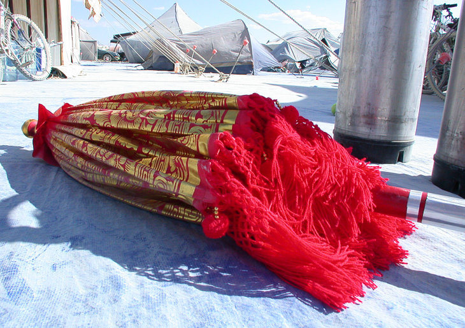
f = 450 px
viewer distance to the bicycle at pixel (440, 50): 472.1 centimetres
